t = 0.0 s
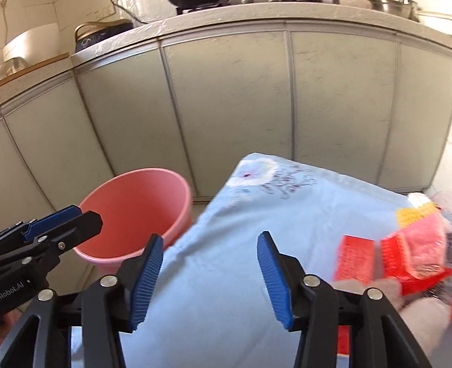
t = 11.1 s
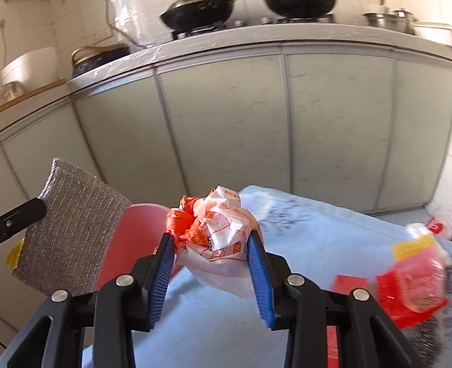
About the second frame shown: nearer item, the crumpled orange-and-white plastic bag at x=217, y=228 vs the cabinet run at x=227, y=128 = The crumpled orange-and-white plastic bag
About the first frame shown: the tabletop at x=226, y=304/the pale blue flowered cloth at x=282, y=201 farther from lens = The pale blue flowered cloth
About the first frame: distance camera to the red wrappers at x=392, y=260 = 19.6 centimeters
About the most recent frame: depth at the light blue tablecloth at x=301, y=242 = 30.2 centimeters
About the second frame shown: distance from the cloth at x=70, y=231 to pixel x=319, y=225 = 31.4 centimeters
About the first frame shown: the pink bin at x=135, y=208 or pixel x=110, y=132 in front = The pink bin at x=135, y=208
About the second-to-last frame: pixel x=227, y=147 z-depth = 81.6 centimeters
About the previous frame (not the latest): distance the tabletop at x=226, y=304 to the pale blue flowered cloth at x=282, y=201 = 16.7 centimeters
